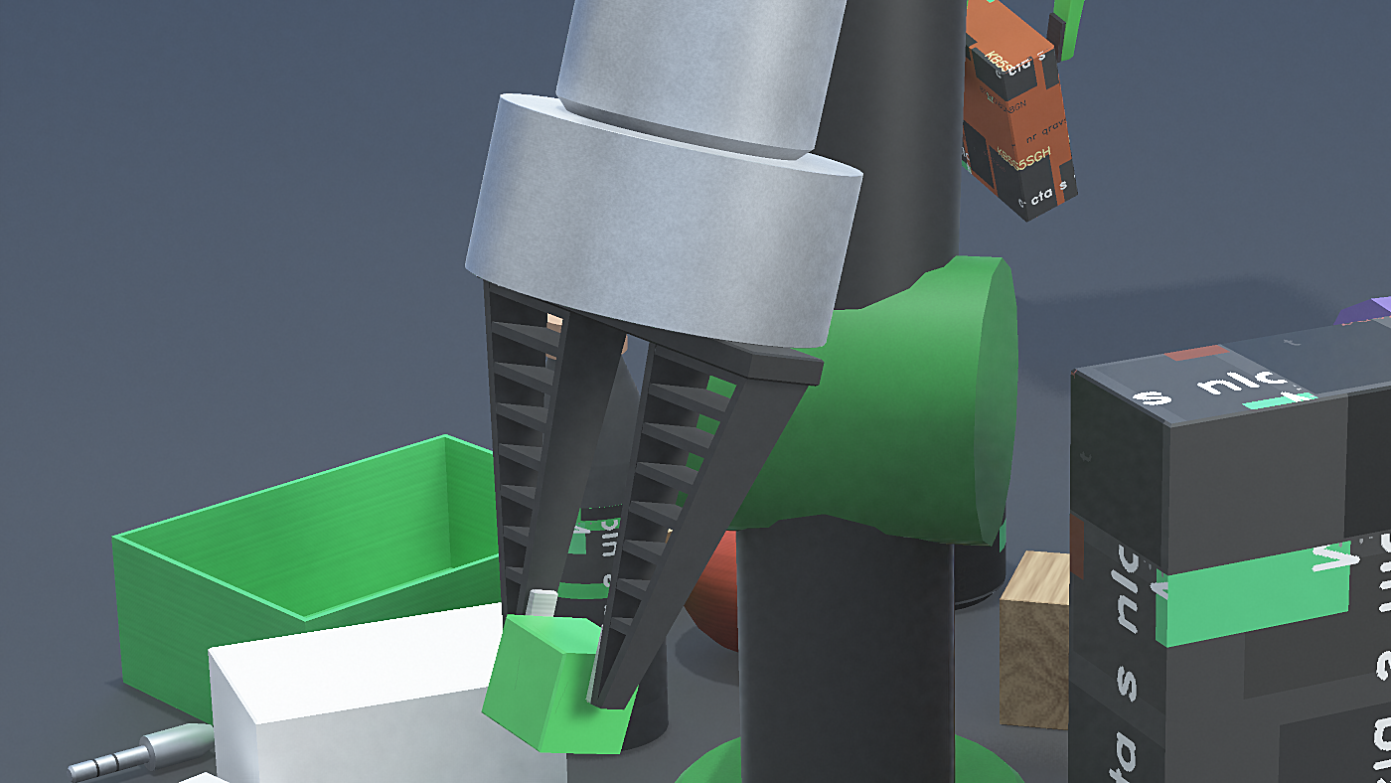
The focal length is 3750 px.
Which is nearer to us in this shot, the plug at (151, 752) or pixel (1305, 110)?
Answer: The plug at (151, 752)
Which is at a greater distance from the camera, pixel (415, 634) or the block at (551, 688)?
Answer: Pixel (415, 634)
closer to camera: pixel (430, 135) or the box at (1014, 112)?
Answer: The box at (1014, 112)
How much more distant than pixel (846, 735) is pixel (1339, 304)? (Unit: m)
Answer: 0.63 metres
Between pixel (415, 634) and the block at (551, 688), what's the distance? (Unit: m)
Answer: 0.44 metres
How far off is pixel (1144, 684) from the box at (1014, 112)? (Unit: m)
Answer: 0.66 metres
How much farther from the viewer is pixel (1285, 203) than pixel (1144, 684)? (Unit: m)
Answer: 0.91 metres
